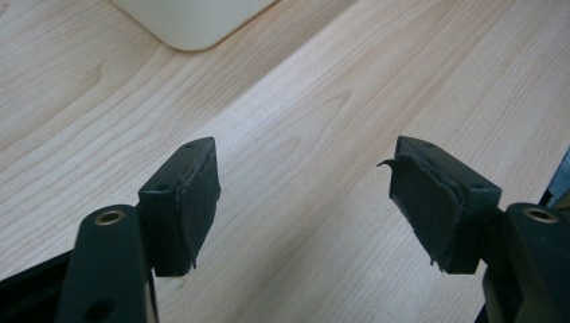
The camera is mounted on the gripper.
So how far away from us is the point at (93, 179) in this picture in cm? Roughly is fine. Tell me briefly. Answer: The point at (93, 179) is at a depth of 16 cm.
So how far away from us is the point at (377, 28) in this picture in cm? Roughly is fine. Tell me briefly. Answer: The point at (377, 28) is at a depth of 22 cm.
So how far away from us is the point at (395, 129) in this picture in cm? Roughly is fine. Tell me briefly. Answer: The point at (395, 129) is at a depth of 18 cm.
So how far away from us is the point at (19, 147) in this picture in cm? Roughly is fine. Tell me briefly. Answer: The point at (19, 147) is at a depth of 16 cm.
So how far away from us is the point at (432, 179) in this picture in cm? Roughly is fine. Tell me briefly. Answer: The point at (432, 179) is at a depth of 8 cm.
